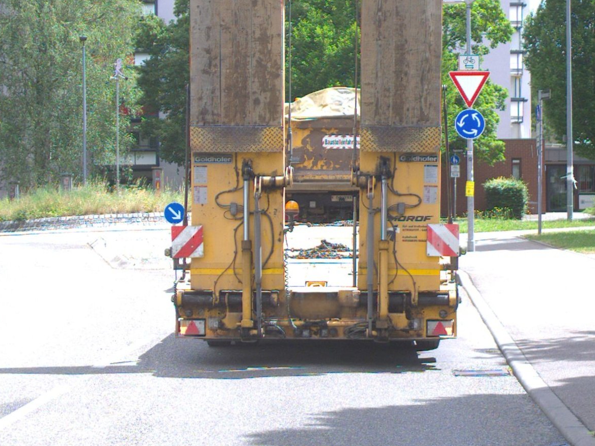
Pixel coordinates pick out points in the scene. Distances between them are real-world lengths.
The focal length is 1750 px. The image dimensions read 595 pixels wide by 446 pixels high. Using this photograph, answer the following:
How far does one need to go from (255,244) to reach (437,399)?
2.36m

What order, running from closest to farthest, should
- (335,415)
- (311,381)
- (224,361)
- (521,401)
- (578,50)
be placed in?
1. (335,415)
2. (521,401)
3. (311,381)
4. (224,361)
5. (578,50)

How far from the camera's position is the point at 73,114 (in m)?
77.4

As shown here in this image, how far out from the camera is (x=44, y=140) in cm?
7681

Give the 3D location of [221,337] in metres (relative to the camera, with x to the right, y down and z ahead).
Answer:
(-0.68, 1.01, 15.48)

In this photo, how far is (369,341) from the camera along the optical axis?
15.4 meters

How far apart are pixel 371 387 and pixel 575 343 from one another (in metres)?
3.95

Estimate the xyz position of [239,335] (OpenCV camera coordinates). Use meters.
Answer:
(-0.52, 0.99, 15.48)

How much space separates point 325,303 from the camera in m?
15.4

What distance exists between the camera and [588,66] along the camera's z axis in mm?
52675

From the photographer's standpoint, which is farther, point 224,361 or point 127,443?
point 224,361

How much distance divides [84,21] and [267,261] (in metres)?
63.3

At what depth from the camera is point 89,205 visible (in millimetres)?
53998

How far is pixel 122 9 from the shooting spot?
79.5 meters

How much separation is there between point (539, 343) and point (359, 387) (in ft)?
13.4

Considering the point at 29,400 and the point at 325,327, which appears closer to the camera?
the point at 29,400

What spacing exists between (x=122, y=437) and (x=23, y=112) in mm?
67775

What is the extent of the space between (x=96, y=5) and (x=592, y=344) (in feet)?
206

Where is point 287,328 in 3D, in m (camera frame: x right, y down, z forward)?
(-0.09, 0.92, 15.27)

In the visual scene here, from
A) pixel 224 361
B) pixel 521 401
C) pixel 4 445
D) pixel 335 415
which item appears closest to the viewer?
pixel 4 445

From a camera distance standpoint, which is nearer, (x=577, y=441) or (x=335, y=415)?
(x=577, y=441)

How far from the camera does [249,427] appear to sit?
11.9 metres

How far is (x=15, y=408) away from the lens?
12.5m
